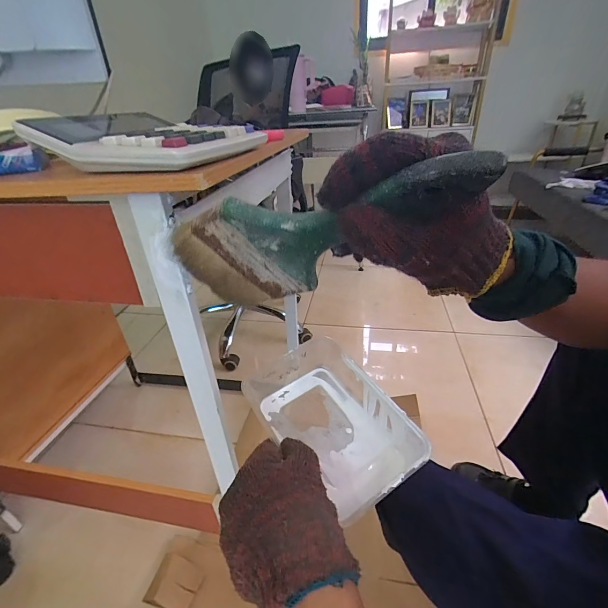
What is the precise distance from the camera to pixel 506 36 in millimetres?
2047

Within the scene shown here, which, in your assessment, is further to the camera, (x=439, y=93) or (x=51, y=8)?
(x=439, y=93)

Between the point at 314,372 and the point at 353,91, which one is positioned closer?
the point at 314,372

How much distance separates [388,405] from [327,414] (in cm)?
7.3

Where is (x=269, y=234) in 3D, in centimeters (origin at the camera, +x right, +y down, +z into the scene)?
(-2.3, -4.7, 22.2)

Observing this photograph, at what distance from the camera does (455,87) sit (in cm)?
206.5

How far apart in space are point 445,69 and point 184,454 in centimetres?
235.6

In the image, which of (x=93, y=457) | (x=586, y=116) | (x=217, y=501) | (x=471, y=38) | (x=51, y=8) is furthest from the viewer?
(x=586, y=116)

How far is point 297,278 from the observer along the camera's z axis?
0.846ft

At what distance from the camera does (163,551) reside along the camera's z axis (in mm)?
687

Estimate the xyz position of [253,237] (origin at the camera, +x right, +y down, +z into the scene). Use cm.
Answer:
(-3.5, -4.5, 22.8)

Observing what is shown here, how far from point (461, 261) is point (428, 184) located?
6.4 cm

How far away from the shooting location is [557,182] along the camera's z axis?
5.146 ft

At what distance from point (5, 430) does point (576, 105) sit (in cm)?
298.5

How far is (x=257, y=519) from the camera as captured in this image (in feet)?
0.726

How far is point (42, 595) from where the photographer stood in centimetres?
66.0

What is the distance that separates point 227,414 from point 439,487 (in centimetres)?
71.3

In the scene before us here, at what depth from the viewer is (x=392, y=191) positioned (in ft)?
0.550

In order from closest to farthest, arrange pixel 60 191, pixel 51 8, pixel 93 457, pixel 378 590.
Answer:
pixel 60 191, pixel 51 8, pixel 378 590, pixel 93 457

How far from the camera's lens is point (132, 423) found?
1000 mm

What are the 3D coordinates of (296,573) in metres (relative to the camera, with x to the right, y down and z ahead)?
(-0.004, 0.160, 0.198)

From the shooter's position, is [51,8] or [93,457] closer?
[51,8]

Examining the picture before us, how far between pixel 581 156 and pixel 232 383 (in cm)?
227.2
